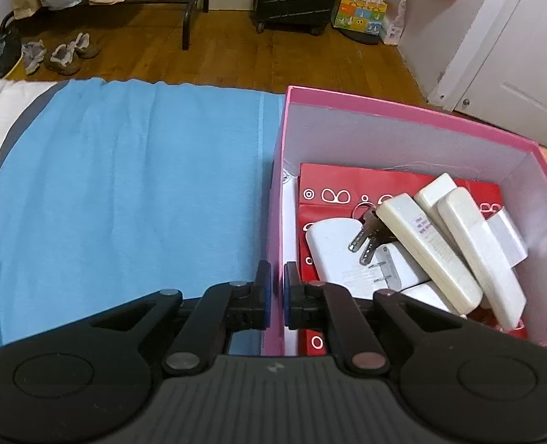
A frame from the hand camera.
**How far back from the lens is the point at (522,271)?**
Approximately 10.5 inches.

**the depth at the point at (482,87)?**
Approximately 41.9 inches.

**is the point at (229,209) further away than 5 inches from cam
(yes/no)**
Yes.

